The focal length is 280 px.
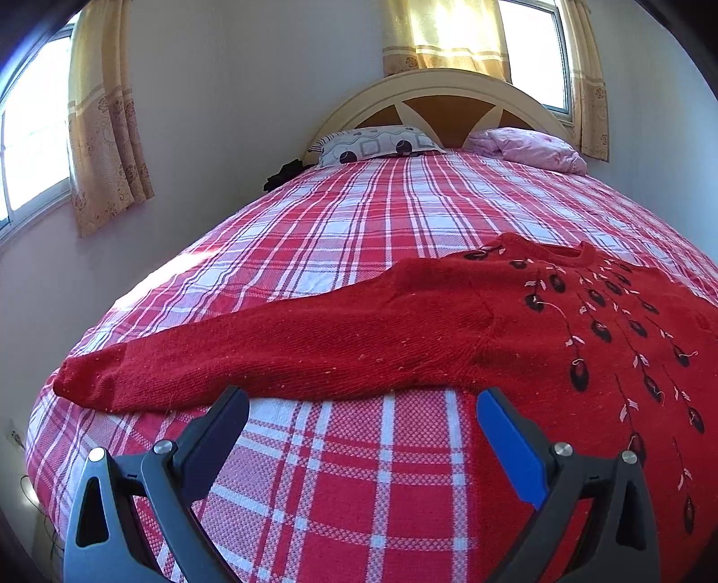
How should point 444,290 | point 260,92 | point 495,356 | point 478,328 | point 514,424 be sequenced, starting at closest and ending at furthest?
point 514,424
point 495,356
point 478,328
point 444,290
point 260,92

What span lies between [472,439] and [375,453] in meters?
0.057

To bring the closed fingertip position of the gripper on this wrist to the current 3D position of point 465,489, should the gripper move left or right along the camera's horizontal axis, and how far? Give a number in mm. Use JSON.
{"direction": "right", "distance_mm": 56}

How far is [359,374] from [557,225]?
18.16 inches

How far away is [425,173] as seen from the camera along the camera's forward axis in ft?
2.558

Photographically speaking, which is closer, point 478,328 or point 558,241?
point 478,328

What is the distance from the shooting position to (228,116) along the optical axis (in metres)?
1.452

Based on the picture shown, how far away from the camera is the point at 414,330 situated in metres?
0.218

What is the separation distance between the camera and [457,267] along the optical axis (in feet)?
0.897

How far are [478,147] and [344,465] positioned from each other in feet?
5.139

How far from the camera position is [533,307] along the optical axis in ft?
0.732

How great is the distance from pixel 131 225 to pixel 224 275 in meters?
1.074

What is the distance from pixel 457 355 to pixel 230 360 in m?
0.170

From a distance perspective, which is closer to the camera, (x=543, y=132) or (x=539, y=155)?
(x=539, y=155)

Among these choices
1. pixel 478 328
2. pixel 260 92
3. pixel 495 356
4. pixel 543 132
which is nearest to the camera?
pixel 495 356

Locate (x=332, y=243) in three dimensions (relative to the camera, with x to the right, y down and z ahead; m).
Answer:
(-0.043, -0.097, 0.397)

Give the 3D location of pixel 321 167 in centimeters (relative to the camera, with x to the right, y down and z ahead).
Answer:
(-18.0, -64.1, 111.8)

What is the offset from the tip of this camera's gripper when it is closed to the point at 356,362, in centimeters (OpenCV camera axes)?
(-0.4, 0.4, 6.9)

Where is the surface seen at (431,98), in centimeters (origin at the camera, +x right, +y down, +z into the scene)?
(41.7, -126.2, 125.7)

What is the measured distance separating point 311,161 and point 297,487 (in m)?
1.860

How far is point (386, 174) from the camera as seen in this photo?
830 millimetres

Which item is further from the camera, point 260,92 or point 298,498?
point 260,92

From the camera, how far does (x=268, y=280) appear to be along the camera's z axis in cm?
33.1

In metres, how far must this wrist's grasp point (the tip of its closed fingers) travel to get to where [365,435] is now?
0.050

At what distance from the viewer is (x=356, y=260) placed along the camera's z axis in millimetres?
348

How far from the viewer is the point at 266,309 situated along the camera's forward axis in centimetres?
26.7

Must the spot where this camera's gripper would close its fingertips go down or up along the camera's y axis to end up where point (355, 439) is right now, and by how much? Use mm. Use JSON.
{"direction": "down", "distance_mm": 45}
